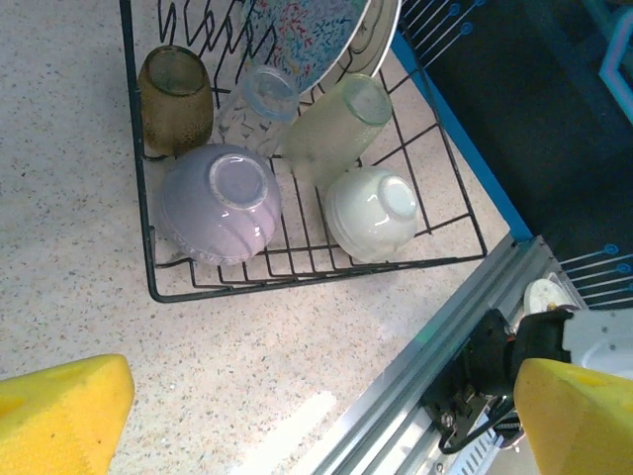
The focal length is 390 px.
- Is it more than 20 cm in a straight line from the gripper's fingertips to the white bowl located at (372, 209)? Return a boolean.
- true
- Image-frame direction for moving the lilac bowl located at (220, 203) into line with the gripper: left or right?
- right
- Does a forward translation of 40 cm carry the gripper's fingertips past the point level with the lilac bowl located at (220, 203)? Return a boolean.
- true
